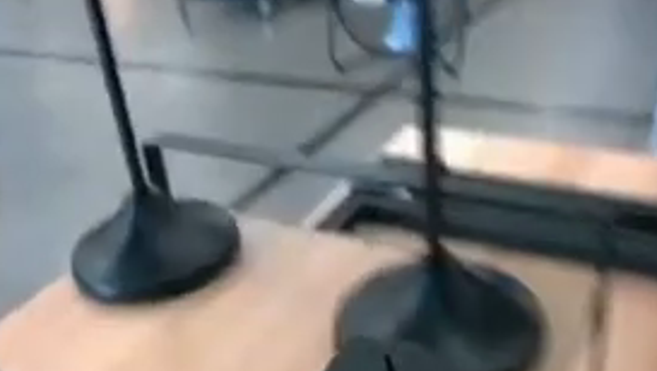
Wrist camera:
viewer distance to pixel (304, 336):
0.27 metres.
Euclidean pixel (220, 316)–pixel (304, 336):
0.04 metres.
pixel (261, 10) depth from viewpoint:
4.23 metres.
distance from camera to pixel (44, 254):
2.28 metres.
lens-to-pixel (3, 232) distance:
2.42 metres.
